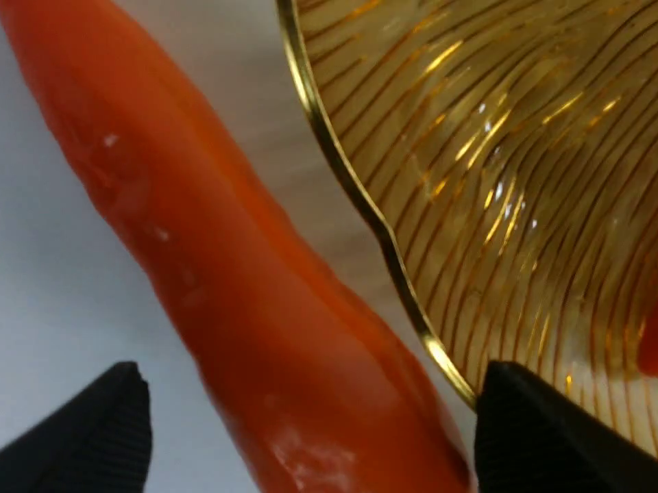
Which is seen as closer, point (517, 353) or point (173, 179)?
point (173, 179)

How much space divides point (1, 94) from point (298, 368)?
0.09m

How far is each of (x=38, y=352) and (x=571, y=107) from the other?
143 mm

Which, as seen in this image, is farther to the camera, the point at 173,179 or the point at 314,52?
the point at 314,52

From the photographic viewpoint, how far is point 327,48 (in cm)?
14.1

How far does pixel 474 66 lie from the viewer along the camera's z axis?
15.2 cm

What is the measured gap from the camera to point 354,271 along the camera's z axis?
155mm

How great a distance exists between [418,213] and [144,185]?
0.234ft

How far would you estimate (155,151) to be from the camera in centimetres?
10.9

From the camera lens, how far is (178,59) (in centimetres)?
13.6

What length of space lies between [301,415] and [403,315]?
5.8cm

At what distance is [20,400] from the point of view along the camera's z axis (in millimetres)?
141

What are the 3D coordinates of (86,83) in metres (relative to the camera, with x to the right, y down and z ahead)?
(-0.043, -0.029, 0.109)

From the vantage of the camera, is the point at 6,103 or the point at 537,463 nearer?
the point at 537,463

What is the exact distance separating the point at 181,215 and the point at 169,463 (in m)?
0.07

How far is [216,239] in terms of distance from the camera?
110mm

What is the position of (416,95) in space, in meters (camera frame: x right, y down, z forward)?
(0.021, -0.036, 0.150)

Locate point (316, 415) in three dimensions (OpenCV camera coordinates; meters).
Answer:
(-0.002, 0.030, 0.108)

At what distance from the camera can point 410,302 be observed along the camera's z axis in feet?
0.52

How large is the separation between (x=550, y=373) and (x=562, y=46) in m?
0.08

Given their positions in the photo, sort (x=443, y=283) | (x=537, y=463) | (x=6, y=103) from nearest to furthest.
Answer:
(x=537, y=463)
(x=6, y=103)
(x=443, y=283)

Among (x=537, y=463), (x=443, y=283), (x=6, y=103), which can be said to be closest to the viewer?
(x=537, y=463)

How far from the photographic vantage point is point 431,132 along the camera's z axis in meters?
0.15
